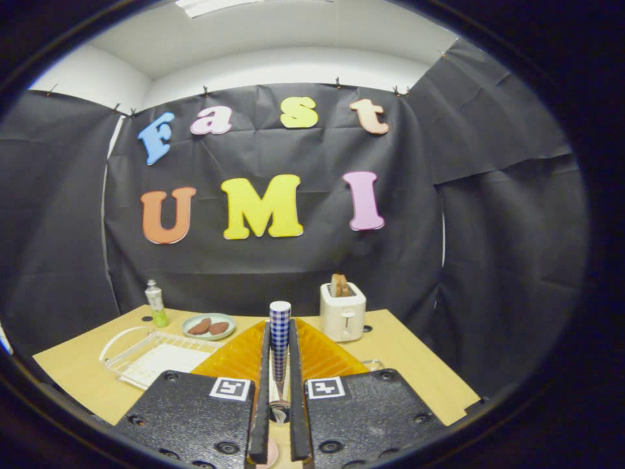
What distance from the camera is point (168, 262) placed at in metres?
0.794

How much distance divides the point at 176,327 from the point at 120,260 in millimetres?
574

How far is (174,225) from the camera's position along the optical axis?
2.642 feet

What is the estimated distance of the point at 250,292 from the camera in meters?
0.849

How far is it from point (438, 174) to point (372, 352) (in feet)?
3.116

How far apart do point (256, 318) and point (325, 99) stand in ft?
4.221

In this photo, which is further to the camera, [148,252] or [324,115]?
[324,115]

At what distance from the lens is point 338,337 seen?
0.548 m

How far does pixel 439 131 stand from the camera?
78.4 cm

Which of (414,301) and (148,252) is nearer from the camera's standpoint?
(148,252)

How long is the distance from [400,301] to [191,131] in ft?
4.662

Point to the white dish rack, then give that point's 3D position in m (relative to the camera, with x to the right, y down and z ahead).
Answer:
[146,355], at (-0.445, 0.393, 0.341)

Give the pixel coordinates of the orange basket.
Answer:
(243, 355)

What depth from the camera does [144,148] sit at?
0.770 metres

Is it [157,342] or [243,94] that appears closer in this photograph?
[157,342]

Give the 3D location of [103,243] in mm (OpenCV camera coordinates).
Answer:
(-1058, 43, 666)

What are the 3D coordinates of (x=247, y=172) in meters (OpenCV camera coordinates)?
(-0.283, -0.317, 0.865)

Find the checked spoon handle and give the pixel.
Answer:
[279,329]

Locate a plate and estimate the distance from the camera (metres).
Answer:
(209,326), 0.602 metres

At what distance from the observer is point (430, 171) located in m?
0.925

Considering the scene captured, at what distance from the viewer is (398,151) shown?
92.0 centimetres

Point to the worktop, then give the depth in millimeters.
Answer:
[412, 365], 368 millimeters
